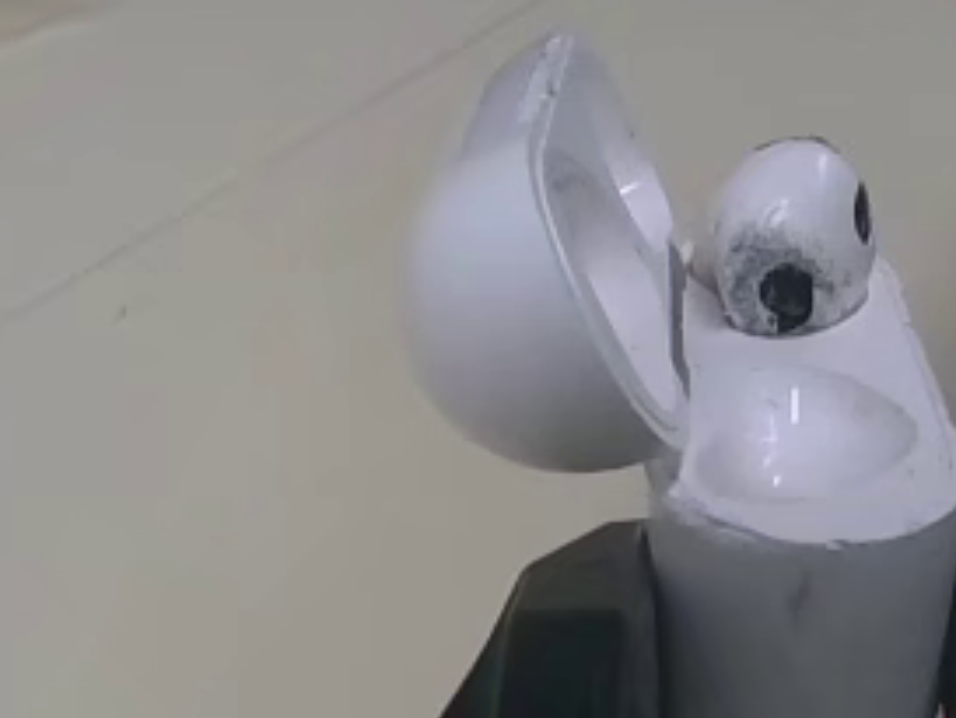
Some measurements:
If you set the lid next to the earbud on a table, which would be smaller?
the earbud
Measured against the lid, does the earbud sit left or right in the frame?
right
